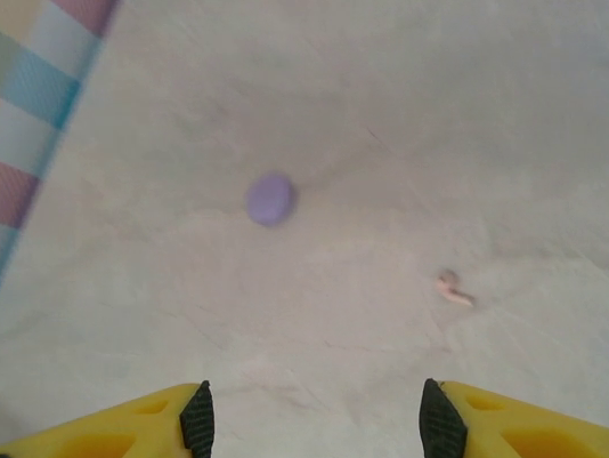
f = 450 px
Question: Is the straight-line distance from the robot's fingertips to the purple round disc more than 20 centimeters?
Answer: Yep.

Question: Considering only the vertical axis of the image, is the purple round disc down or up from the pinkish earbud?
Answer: Up.

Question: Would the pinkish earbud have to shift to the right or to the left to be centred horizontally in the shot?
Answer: Left.

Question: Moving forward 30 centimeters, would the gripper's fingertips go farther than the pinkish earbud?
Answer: Yep.

